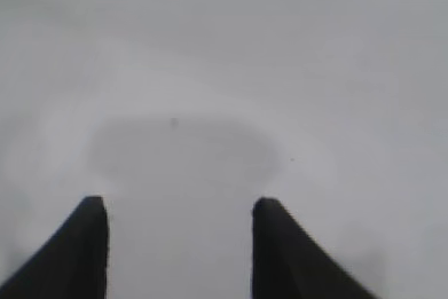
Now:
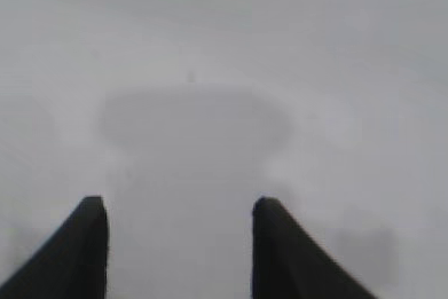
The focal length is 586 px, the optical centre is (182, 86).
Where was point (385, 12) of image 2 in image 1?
[360, 52]
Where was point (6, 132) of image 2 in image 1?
out of view
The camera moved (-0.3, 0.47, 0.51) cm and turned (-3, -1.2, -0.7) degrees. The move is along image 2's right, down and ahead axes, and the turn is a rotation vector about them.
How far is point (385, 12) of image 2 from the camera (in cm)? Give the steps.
Match in image 1: (360, 52)
Lens distortion: small
Without the rotation = (360, 52) rotated by (3, 1.2, 0.7) degrees = (375, 23)
Parallax in y = 23 - 12 = 11 px
Pixels from centre = 23 - 86 = -63 px
Depth = (focal length × move down - pixels from centre × move ahead) / parallax = (586 × 0.47 - (-63) × 0.51) / 11 = (275.42 - (-32.13)) / 11 = 307.55 / 11 = 28.0 cm
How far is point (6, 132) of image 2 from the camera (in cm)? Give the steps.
Match in image 1: out of view, so can't triangulate
Depth by eye ≈ 25.9 cm
